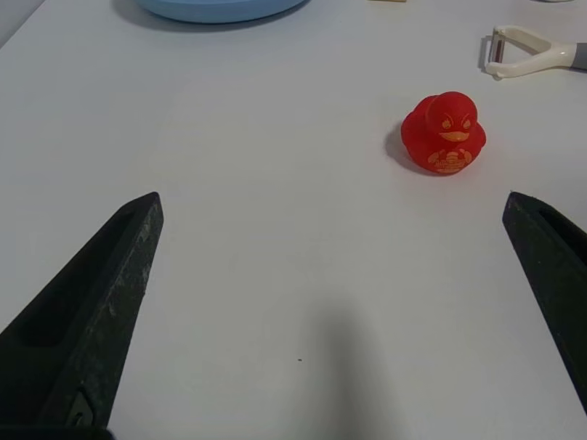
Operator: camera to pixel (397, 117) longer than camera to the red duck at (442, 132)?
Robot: yes
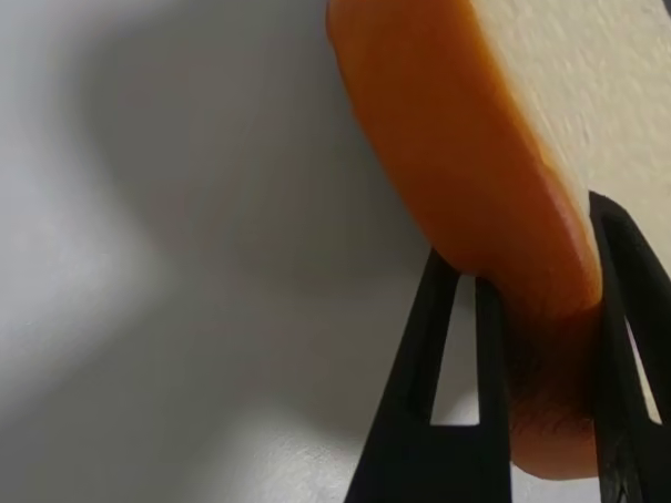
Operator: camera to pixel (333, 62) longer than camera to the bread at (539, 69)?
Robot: yes
